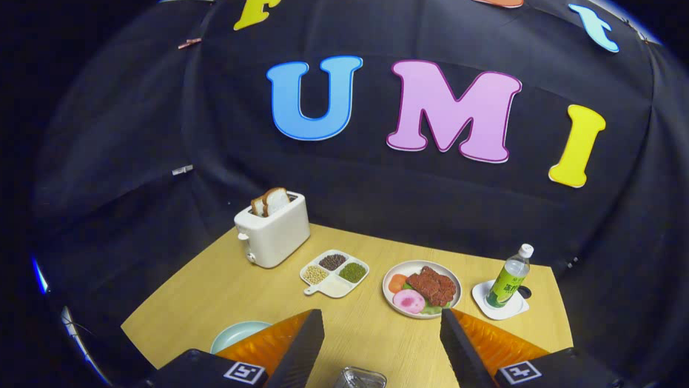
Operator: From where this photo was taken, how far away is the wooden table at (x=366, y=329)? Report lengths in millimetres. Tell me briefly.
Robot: The depth of the wooden table at (x=366, y=329) is 443 millimetres.
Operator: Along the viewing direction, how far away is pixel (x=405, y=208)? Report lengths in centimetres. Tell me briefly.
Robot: The distance between the lens and pixel (x=405, y=208) is 73.1 centimetres.
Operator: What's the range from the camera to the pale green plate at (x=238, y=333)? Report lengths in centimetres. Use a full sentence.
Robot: Measured from the camera, the pale green plate at (x=238, y=333) is 41.4 centimetres away.
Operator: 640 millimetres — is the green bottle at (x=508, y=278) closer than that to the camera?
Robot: yep
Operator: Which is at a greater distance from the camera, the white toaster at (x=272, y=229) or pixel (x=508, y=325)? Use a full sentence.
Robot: Out of the white toaster at (x=272, y=229) and pixel (x=508, y=325), the one further from the camera is the white toaster at (x=272, y=229).
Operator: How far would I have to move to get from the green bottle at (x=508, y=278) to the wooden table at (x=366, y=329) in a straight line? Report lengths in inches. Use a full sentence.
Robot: The distance of the green bottle at (x=508, y=278) from the wooden table at (x=366, y=329) is about 13.2 inches.
